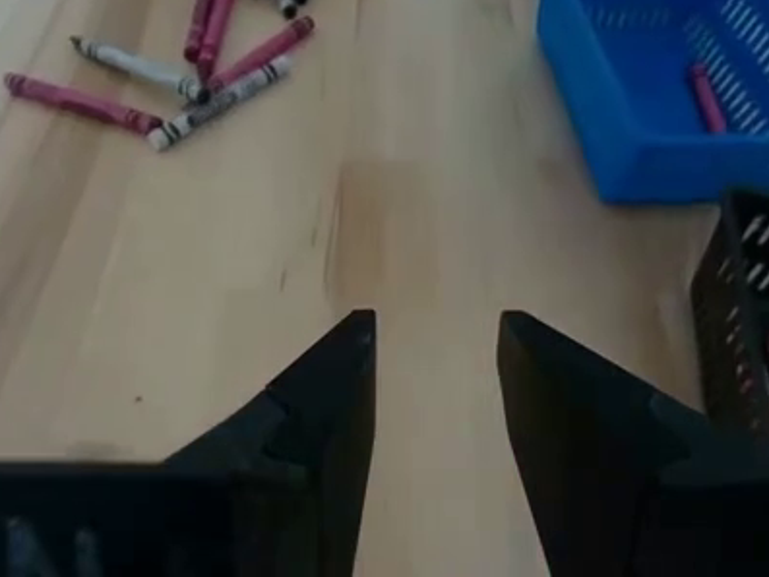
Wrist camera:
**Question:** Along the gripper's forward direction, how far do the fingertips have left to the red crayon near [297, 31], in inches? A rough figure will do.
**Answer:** 10 in along the approach axis.

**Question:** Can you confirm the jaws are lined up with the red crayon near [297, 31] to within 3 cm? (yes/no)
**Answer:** no

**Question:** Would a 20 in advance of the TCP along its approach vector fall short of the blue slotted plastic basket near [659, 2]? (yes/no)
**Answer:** no

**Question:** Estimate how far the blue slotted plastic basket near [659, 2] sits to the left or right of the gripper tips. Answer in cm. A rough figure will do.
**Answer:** That's 15 cm to the right.

